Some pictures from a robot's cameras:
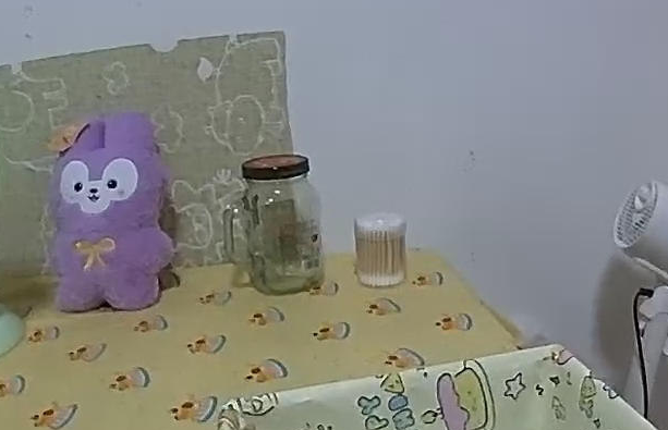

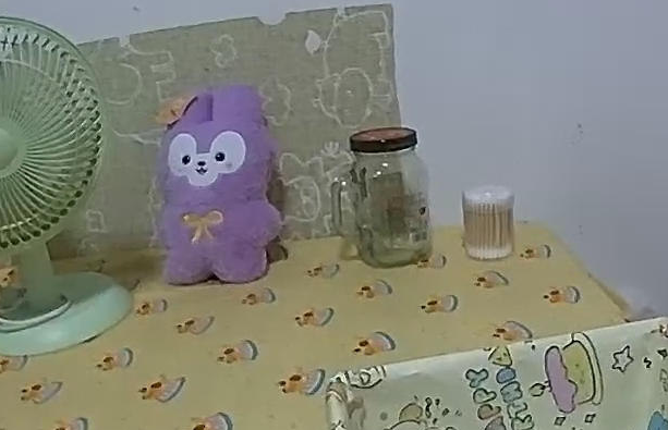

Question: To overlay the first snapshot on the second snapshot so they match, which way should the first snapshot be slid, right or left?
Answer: right

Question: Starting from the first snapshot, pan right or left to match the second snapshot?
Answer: left

